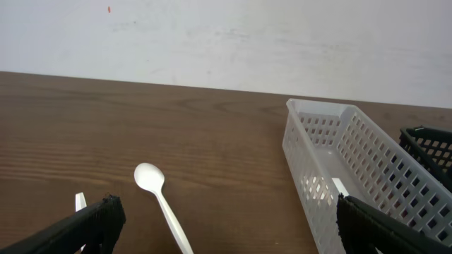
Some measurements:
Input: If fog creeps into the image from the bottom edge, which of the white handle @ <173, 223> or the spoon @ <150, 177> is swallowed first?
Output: the white handle
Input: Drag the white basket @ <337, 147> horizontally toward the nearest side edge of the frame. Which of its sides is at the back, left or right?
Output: left
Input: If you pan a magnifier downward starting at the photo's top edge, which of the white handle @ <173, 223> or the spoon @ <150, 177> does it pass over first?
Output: the spoon
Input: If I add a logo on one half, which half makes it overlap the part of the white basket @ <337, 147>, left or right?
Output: right
